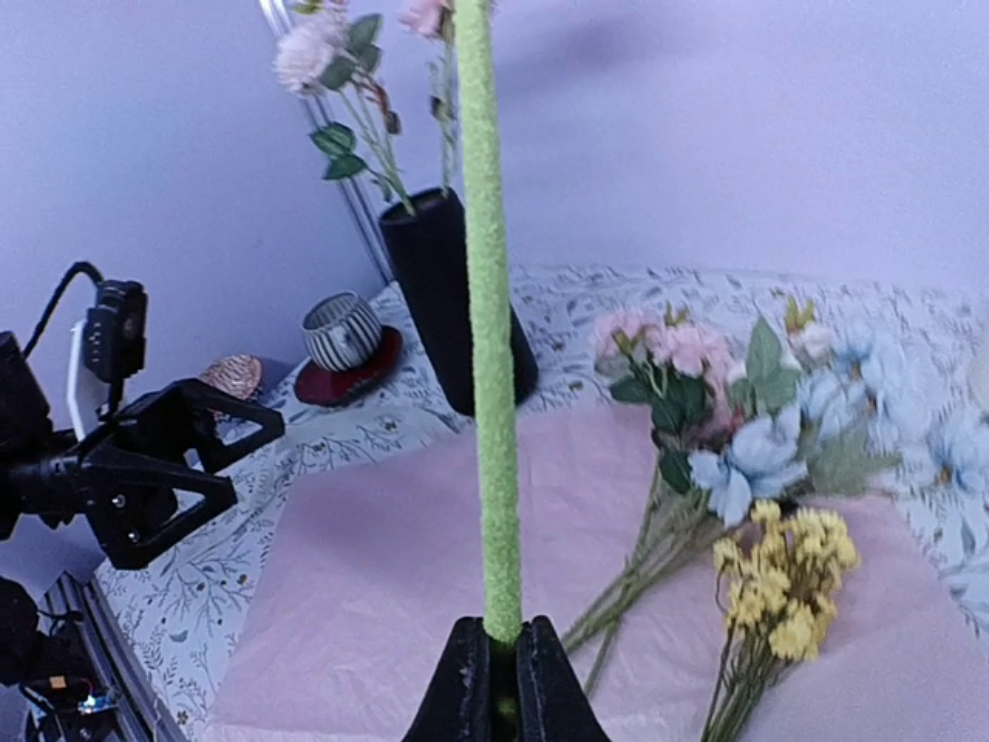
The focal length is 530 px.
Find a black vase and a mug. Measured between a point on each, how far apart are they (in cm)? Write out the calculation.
Black vase: at (427, 243), depth ~ 41.6 cm
Mug: at (342, 328), depth ~ 60.8 cm
Offset in the image plane ~ 13.9 cm
Depth offset = 60.8 - 41.6 = 19.2 cm
Distance = sqrt(offset in the image plane**2 + depth offset**2) = sqrt(13.9**2 + 19.2**2) = 23.7 cm
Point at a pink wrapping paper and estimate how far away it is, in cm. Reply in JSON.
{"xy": [373, 572], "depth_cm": 40.1}
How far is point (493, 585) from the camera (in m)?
0.08
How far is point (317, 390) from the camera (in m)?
0.64
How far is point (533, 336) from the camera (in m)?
0.61
